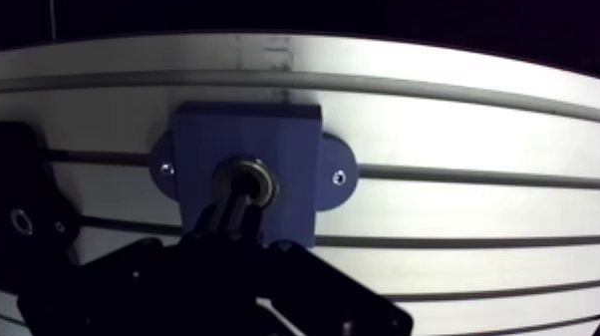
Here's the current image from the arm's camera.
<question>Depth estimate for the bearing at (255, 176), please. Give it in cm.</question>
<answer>approximately 18.8 cm</answer>
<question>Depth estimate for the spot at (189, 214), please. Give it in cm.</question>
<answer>approximately 20.1 cm</answer>
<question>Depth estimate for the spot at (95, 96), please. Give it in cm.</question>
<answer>approximately 20.1 cm</answer>
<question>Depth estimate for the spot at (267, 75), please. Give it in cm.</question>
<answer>approximately 19.8 cm</answer>
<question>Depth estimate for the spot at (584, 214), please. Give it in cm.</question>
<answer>approximately 22.6 cm</answer>
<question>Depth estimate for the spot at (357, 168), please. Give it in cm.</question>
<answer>approximately 20.6 cm</answer>
